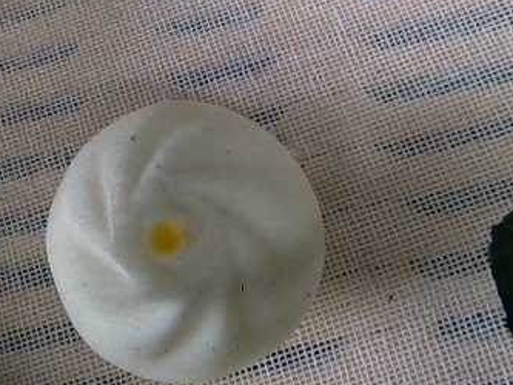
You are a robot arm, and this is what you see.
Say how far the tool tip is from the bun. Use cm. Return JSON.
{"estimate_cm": 1.1}
